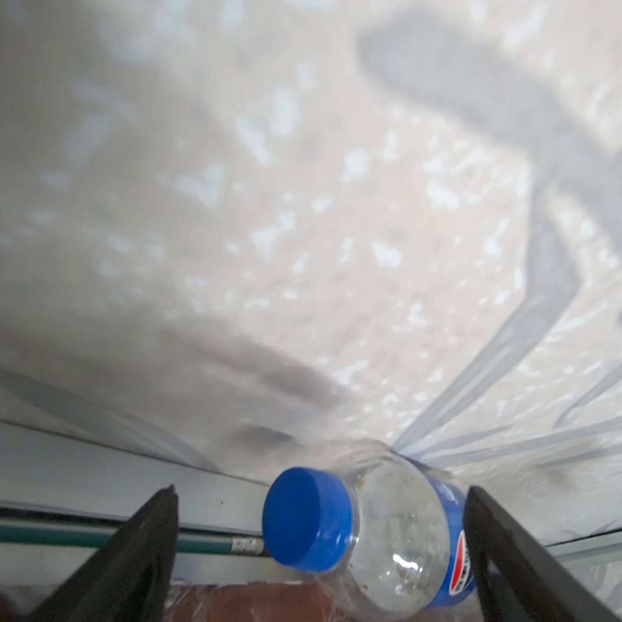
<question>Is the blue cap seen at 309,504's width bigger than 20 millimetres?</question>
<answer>yes</answer>
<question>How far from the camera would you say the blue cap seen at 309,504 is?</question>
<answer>115 millimetres</answer>
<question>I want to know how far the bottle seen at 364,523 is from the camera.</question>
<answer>124 millimetres</answer>
